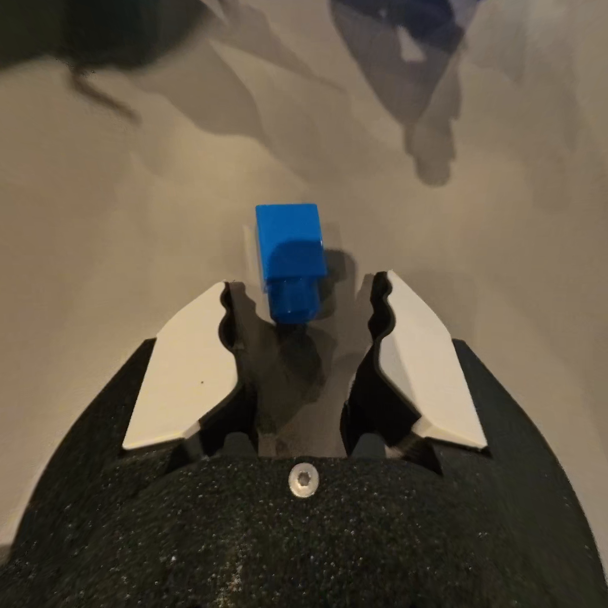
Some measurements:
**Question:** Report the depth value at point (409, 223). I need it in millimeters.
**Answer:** 178 mm

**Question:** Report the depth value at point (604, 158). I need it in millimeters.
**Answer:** 232 mm

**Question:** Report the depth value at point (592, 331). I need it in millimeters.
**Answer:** 194 mm

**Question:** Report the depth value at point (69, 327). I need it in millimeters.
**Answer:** 126 mm

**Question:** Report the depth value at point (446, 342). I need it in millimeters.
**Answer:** 85 mm

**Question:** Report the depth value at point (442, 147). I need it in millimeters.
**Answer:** 196 mm

